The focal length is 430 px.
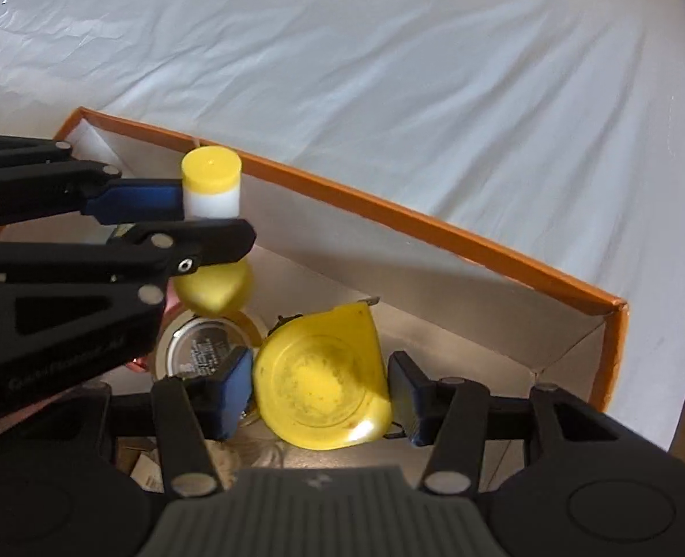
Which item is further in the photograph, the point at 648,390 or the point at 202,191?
the point at 648,390

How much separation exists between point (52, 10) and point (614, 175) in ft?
3.125

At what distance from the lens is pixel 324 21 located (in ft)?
1.319

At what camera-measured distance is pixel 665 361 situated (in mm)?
232

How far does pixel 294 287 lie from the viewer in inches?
11.09

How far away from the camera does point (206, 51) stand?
410 mm

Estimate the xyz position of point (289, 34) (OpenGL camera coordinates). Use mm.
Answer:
(-54, 259, -400)

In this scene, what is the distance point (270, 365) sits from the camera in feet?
0.424

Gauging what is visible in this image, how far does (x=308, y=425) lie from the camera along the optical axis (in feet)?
0.401

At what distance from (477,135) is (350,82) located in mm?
125

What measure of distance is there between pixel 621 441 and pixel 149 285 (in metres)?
0.119

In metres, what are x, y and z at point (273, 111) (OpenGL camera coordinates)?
(-0.061, 0.148, -0.357)

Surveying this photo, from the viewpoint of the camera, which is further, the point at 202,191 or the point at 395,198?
the point at 395,198

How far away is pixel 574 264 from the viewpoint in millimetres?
269

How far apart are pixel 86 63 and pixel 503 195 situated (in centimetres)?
54.4

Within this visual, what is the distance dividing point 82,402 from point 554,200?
0.315m

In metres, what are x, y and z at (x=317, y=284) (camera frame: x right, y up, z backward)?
(-0.016, -0.004, -0.280)

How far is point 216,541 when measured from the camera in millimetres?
45

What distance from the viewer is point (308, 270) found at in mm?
283

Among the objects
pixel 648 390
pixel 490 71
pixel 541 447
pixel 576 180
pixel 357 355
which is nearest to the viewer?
pixel 541 447

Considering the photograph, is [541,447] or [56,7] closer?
[541,447]

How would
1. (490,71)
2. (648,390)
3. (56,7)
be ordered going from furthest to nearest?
(56,7) → (490,71) → (648,390)

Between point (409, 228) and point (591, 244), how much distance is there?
0.606 feet
